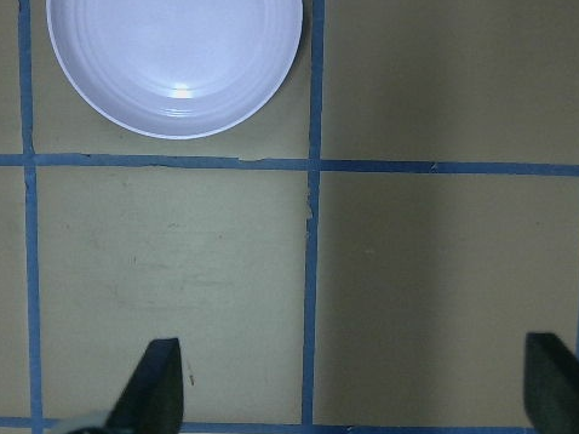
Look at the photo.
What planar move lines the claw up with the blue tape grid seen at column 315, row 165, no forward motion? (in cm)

0.7 cm to the left, then 0.5 cm up

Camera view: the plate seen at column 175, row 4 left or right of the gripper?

left

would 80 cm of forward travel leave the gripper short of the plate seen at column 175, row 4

no

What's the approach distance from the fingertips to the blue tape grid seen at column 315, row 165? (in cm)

32.3 cm

